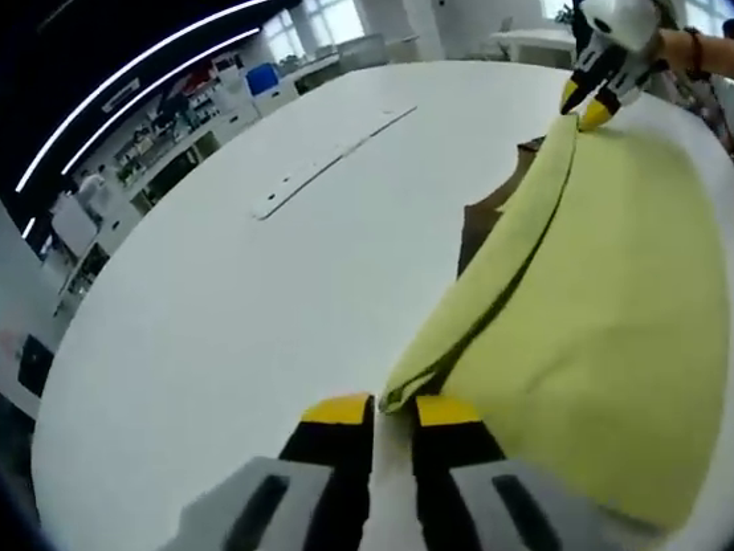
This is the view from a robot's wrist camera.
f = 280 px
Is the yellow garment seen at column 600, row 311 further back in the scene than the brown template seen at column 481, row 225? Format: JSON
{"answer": false}

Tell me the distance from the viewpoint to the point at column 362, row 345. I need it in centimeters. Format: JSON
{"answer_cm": 15.9}

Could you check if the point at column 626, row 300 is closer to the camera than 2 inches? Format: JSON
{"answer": false}

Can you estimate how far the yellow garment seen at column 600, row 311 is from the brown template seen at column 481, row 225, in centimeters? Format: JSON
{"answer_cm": 10.0}

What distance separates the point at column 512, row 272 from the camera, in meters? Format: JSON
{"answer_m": 0.141}

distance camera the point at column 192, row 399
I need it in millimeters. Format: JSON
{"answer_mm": 172}

